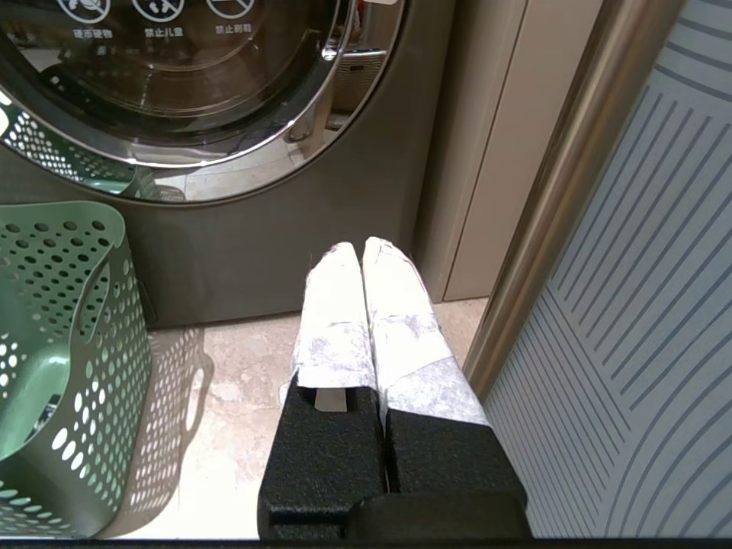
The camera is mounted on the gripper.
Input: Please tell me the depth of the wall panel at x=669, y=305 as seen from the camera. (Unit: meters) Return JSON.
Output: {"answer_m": 0.306}
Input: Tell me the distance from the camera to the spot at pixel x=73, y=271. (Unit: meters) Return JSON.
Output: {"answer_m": 0.706}
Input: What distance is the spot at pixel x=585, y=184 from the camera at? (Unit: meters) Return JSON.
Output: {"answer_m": 0.355}
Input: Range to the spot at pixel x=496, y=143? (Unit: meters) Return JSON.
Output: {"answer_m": 0.703}
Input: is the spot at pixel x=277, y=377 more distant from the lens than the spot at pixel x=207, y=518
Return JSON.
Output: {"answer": true}
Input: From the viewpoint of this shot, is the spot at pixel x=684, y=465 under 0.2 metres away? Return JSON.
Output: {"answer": false}
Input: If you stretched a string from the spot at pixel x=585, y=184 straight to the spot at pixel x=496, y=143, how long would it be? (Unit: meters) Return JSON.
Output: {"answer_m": 0.369}
